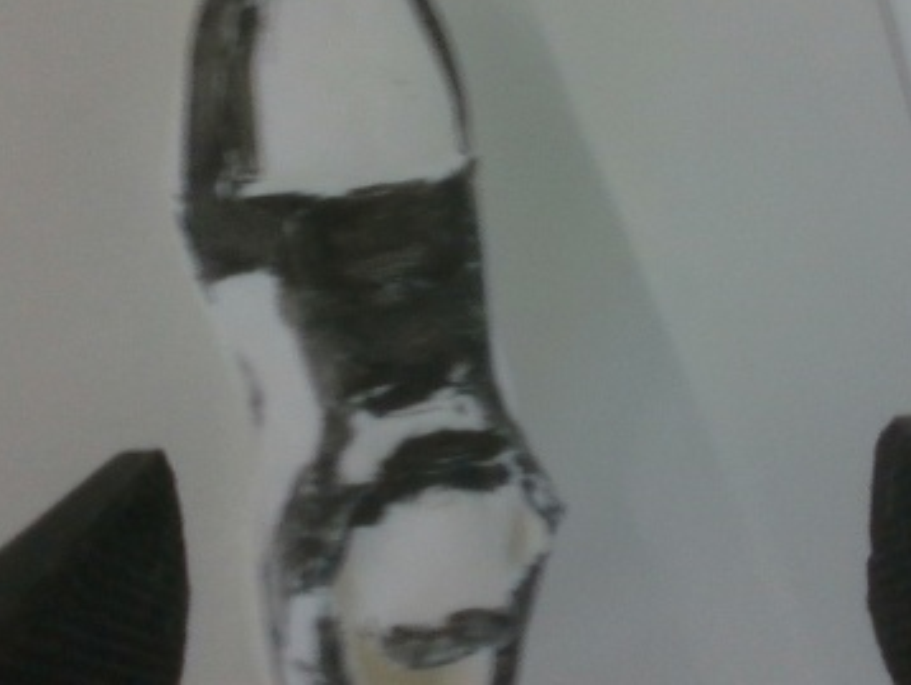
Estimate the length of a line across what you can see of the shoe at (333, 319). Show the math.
Physical size ≈ 4.9 cm
Edge pixels: (223, 341), (485, 289)
Apparent size = √((485 - 223)² + (341 - 289)²) = 267 px
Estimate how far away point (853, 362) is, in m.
0.301
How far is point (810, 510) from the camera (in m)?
0.302
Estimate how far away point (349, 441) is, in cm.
18.3
